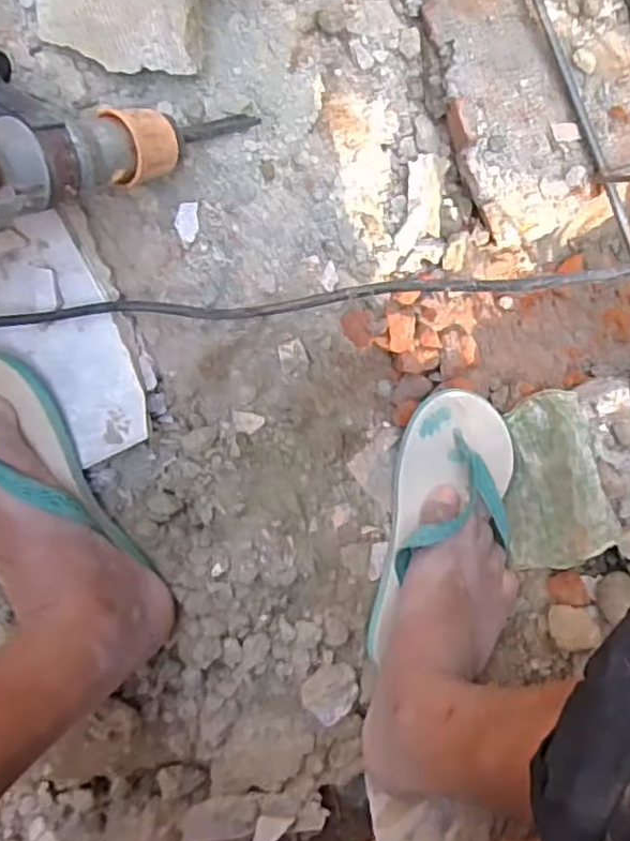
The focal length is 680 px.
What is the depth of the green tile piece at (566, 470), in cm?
62.9
